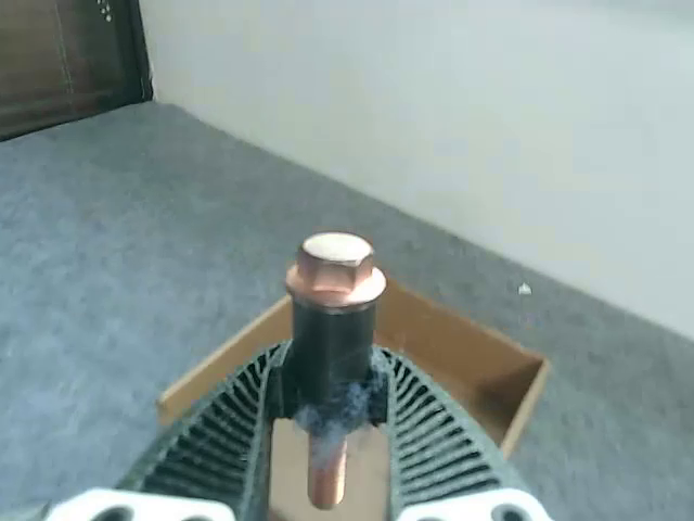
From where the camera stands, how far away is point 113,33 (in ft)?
1.984

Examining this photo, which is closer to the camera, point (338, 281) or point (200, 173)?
point (338, 281)

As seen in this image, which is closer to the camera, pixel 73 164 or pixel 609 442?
pixel 609 442

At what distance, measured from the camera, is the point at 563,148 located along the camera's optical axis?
1.219 feet

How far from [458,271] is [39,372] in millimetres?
309

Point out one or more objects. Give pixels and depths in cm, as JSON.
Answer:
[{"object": "copper bolt", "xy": [335, 269], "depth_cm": 9.2}, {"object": "black sleeve", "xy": [331, 331], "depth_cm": 9.5}]

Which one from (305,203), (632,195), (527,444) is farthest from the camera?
(305,203)

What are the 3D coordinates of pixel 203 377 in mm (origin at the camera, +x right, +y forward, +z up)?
(-81, 253, -60)

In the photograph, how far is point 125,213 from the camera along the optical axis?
449 mm

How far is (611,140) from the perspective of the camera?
35.0cm

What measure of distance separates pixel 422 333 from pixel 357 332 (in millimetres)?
229

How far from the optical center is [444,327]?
0.306m

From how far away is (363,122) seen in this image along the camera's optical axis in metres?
0.472

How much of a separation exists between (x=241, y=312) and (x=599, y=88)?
0.299m

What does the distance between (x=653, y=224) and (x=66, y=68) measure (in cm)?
63.5

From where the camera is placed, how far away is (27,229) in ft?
1.371

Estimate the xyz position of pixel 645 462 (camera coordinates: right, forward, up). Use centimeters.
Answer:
(16.6, 28.5, -11.8)

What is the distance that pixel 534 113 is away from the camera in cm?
37.4
